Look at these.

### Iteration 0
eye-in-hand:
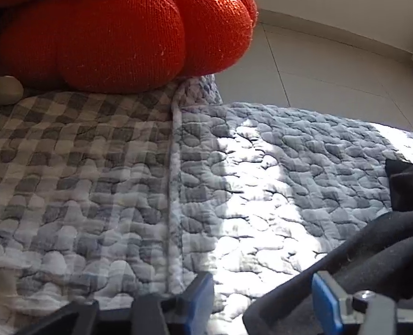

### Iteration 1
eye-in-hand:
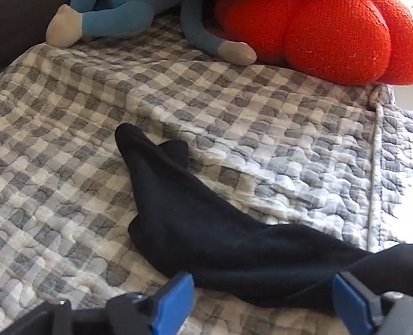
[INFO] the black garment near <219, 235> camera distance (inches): 9.4
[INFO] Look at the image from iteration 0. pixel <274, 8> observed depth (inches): 80.7
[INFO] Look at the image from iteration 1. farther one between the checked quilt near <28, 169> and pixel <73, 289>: checked quilt near <28, 169>
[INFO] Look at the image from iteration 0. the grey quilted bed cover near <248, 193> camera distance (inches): 11.0
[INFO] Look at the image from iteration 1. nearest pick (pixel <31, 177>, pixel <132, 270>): pixel <132, 270>
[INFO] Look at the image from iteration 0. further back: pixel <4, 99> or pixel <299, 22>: pixel <299, 22>
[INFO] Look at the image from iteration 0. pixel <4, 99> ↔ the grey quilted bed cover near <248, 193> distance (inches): 10.2
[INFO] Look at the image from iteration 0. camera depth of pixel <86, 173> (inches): 11.3
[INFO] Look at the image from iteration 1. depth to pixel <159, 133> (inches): 13.2
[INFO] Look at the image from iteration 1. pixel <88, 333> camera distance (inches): 3.4
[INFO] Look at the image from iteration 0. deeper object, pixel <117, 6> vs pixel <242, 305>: pixel <117, 6>
